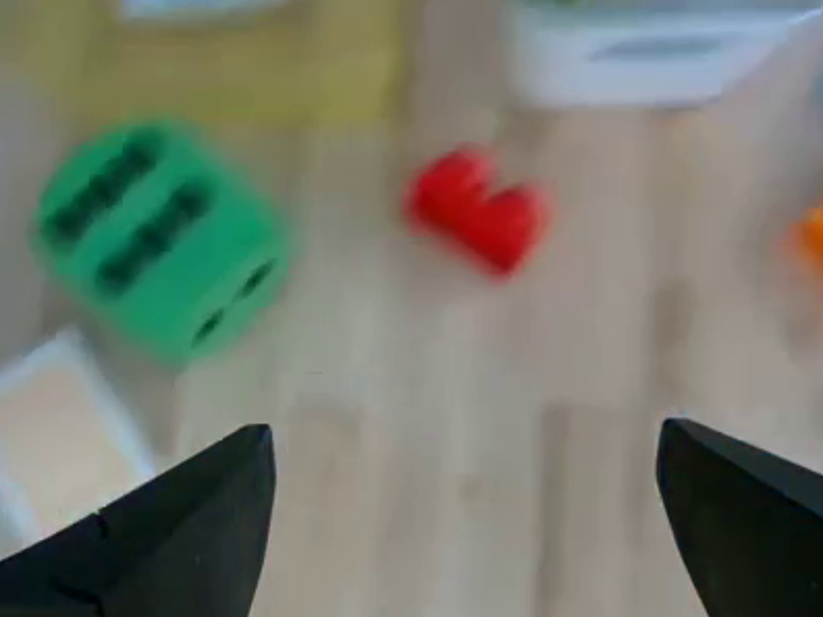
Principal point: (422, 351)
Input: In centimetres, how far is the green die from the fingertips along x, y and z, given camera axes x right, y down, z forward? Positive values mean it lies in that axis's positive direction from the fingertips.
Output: (-11.0, -6.0, 15.3)
